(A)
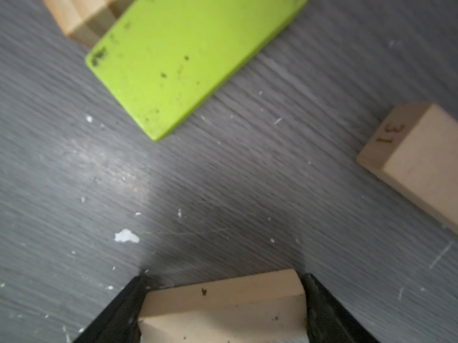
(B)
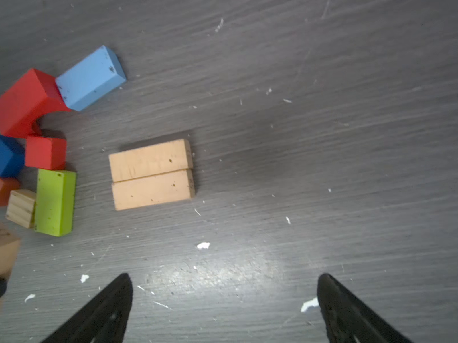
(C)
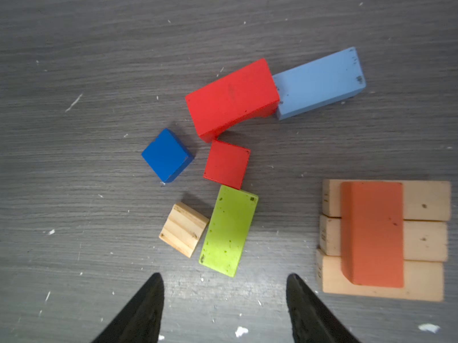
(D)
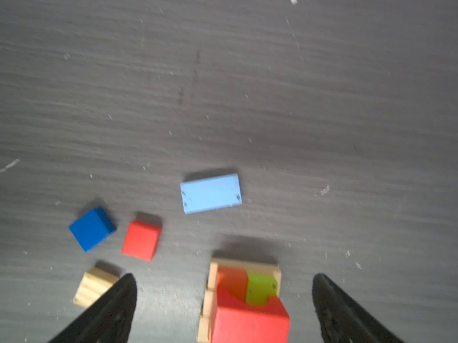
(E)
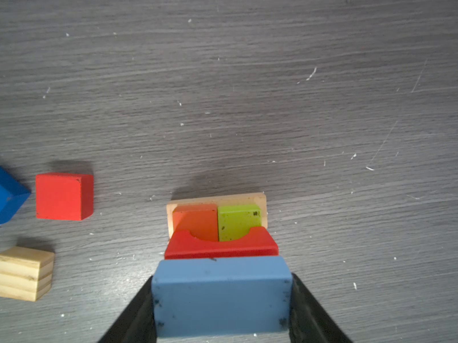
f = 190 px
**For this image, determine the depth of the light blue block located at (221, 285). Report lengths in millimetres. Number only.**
71

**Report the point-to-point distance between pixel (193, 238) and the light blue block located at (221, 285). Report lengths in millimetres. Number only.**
44

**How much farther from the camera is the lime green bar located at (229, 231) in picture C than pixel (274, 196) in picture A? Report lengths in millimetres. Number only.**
60

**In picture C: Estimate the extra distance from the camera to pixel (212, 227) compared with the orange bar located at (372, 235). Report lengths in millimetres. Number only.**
30

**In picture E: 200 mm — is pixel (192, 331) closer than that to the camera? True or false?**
true

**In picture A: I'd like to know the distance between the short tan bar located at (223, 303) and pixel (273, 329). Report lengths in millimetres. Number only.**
24

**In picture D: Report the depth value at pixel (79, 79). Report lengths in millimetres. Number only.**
210

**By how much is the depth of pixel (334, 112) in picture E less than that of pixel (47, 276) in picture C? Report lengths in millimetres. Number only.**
34

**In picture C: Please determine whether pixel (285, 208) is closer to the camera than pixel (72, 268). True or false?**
true

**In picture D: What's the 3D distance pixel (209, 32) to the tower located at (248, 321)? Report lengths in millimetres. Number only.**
270

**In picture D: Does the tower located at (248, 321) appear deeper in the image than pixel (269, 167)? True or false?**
false

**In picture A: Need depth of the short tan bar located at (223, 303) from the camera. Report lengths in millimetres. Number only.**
81

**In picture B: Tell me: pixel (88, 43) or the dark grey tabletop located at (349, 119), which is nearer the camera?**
dark grey tabletop located at (349, 119)

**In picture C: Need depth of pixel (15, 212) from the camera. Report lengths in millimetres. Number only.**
194

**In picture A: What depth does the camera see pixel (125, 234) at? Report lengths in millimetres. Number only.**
89

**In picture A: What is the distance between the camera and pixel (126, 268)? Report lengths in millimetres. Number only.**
95

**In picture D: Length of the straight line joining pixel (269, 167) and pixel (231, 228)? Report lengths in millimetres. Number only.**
76

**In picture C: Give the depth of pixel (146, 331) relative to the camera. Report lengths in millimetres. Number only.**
76

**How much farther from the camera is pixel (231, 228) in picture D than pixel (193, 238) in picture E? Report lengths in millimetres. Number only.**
101

